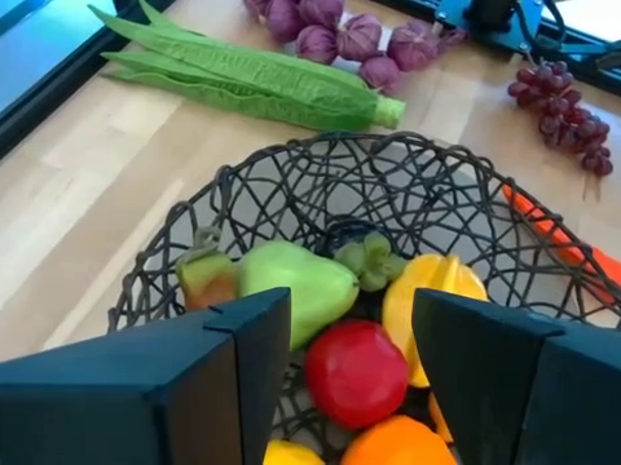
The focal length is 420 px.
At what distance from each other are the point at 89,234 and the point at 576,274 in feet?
1.248

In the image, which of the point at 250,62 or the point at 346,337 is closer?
the point at 346,337

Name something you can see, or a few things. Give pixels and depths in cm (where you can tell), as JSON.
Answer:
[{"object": "green fruit", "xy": [293, 287]}, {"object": "red apple", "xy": [355, 372], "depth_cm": 25.8}]

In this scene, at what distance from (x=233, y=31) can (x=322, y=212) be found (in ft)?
0.958

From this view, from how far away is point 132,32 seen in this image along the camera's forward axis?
425 mm

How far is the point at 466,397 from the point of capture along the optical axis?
8.2cm

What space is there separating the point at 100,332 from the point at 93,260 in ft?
0.207

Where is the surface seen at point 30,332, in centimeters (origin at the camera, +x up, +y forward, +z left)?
(-7.5, 31.2, 20.9)

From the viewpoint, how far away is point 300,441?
291 mm

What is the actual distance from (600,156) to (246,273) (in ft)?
1.365

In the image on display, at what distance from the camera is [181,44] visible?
42.3 centimetres

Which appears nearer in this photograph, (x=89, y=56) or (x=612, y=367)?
(x=612, y=367)

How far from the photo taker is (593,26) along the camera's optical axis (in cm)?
60.0

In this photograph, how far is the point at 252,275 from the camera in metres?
0.275

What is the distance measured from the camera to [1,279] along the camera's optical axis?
329 millimetres

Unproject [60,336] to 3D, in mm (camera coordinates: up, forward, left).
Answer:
(-78, 313, 187)

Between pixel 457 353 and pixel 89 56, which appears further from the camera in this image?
pixel 89 56

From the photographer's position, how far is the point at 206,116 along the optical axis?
17.08 inches
